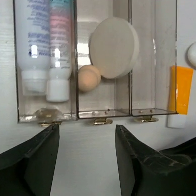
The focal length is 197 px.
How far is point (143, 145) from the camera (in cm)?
10.0
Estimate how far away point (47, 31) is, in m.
0.24
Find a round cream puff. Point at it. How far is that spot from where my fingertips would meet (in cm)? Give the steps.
Where the fingertips would meet: pixel (86, 128), depth ~ 14.9 cm
Round cream puff: pixel (114, 47), depth ~ 28.5 cm
Ahead = object depth - fingertip depth = 28.5 - 14.9 = 13.6 cm
Right of the fingertips ~ 3.5 cm
Down from the fingertips ~ -10.3 cm
Distance = sqrt(ahead**2 + right**2 + down**2) = sqrt(13.6**2 + 3.5**2 + (-10.3)**2) = 17.4 cm
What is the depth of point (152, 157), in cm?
8.2
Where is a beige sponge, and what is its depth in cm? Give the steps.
Pixel: (89, 78)
Edge pixels: (89, 65), (89, 91)
Span in the image = 91 - 65 = 26 px
True span ~ 4.1 cm
Depth = focal length * true span / span in the image = 197 * 4.1 / 26 = 31.1 cm
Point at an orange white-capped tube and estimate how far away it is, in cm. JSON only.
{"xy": [180, 96], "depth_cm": 36.2}
